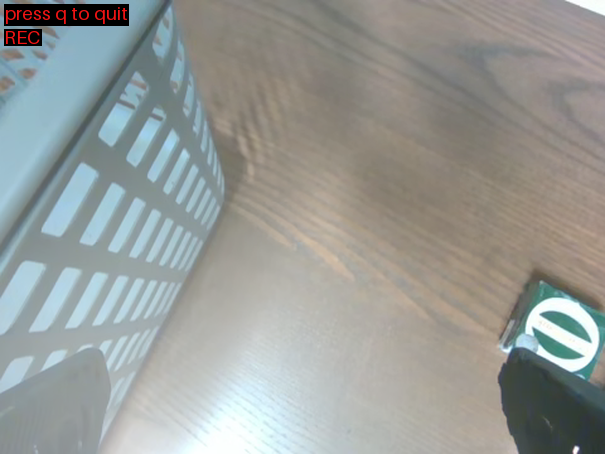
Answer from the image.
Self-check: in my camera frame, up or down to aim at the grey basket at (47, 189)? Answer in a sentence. In the wrist camera frame, the gripper points at the grey basket at (47, 189) by going up.
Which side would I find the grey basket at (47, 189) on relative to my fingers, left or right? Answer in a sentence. The grey basket at (47, 189) is positioned to the gripper's left.
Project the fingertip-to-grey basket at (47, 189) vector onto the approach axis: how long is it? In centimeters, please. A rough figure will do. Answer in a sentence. Along the gripper's pointing direction, the grey basket at (47, 189) lies ahead of the fingertips by 4 cm.
